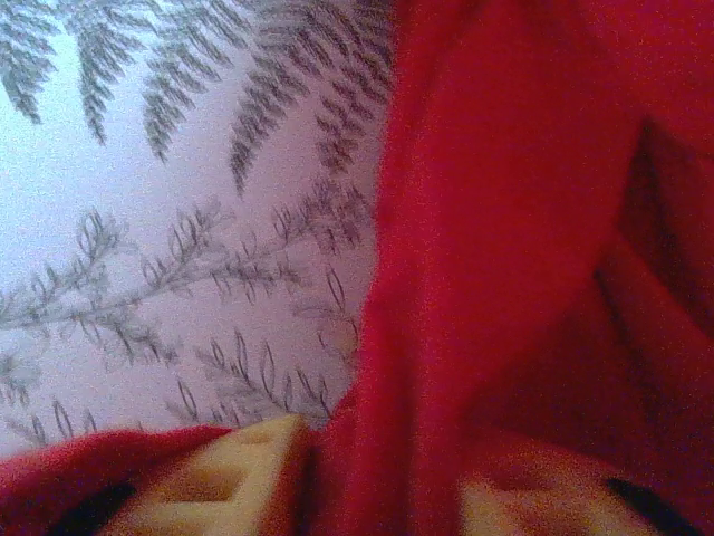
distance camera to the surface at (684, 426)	94 mm
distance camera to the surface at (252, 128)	100 mm
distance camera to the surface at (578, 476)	64 mm
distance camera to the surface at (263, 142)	101 mm
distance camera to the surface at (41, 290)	87 mm
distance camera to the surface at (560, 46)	104 mm
